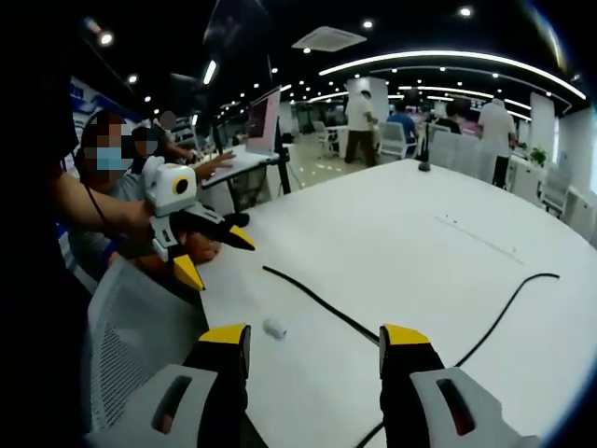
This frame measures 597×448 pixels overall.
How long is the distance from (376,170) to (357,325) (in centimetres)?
80.6

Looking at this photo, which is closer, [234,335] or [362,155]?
[234,335]

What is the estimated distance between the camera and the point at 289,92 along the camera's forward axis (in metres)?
4.73

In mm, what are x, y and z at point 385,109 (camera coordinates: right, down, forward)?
(2216, -3441, 4464)

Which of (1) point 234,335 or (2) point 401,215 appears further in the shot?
(2) point 401,215

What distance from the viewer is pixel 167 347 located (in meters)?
0.20

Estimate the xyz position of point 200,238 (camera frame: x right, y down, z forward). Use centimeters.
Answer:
(-24.8, 1.5, 41.0)

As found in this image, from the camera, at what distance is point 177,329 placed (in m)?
0.25

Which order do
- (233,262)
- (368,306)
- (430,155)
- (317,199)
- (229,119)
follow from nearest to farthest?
1. (368,306)
2. (233,262)
3. (317,199)
4. (430,155)
5. (229,119)

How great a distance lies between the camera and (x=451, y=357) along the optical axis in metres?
0.17

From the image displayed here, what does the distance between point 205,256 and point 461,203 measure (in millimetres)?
777

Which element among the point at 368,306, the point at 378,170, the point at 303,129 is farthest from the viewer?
the point at 303,129

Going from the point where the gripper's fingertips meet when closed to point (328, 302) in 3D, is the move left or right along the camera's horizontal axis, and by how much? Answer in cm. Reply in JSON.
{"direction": "right", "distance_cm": 3.0}

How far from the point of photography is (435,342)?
0.650 feet

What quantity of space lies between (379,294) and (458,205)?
471 mm

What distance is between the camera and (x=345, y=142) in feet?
12.58

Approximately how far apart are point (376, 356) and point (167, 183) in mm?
357

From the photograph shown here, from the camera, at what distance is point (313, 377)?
0.19 metres

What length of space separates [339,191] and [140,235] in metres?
0.61

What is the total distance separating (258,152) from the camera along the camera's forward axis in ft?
2.24

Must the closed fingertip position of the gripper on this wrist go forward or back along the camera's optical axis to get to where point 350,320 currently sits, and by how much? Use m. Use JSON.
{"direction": "forward", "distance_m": 0.136}

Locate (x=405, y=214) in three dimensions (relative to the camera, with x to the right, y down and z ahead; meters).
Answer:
(0.273, -0.049, 0.499)

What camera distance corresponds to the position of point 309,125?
518.8 centimetres

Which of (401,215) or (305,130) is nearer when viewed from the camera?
(401,215)

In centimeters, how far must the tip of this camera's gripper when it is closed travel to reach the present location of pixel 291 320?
16.8

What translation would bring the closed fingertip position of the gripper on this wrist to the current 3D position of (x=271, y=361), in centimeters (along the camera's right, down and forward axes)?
(-5.0, 11.0, 9.2)

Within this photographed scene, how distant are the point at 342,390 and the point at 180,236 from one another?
0.31 meters
